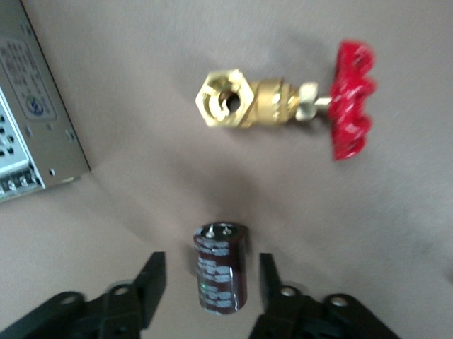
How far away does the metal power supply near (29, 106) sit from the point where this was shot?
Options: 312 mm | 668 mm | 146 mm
146 mm
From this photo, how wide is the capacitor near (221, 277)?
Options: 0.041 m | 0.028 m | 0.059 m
0.028 m
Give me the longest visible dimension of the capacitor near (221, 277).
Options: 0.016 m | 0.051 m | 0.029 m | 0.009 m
0.051 m
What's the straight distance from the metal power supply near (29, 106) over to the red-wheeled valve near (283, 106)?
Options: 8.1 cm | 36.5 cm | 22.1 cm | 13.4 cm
13.4 cm
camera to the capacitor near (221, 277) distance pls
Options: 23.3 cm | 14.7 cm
14.7 cm
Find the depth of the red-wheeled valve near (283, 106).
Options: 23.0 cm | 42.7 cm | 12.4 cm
12.4 cm
